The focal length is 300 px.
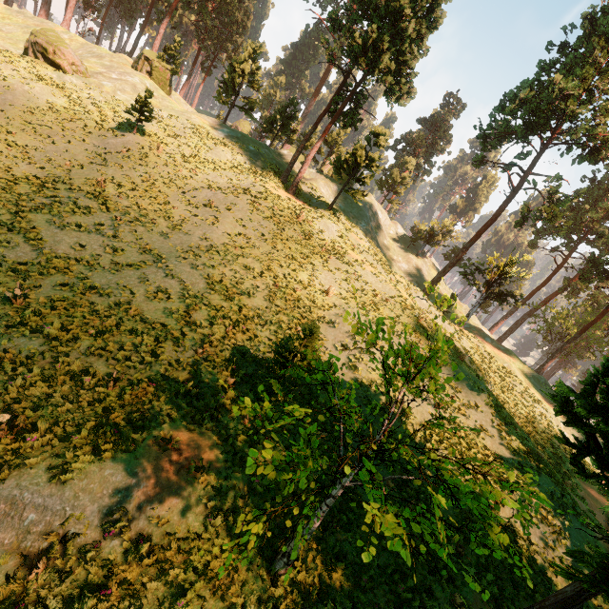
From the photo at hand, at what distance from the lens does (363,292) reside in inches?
850

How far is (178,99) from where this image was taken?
5084cm

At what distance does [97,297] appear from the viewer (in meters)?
13.0

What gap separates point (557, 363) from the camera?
216 feet

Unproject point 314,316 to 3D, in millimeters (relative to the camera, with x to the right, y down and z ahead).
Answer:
(572, 681, 17438)

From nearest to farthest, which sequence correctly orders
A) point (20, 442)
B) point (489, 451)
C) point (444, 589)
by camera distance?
point (20, 442)
point (444, 589)
point (489, 451)

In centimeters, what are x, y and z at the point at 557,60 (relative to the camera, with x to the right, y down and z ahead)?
(2454, -2371, 2958)

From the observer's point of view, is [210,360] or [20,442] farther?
[210,360]

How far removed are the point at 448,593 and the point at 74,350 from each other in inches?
545

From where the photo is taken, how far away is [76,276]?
13.5 meters

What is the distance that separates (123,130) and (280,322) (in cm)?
2297

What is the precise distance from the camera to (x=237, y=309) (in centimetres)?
1471

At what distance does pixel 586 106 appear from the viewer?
24500 mm

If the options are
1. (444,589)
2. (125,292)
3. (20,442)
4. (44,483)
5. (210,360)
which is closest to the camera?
(44,483)

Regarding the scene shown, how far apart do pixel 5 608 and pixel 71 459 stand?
257 cm

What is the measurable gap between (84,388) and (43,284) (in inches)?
252

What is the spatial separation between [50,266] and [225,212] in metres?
10.5

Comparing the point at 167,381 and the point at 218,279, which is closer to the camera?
the point at 167,381

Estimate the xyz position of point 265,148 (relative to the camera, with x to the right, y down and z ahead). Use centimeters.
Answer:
(-479, -1886, 3691)

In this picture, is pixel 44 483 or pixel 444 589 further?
pixel 444 589

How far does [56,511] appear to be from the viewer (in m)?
6.80

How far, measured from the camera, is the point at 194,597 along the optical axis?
21.6ft

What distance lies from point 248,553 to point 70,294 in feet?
38.7
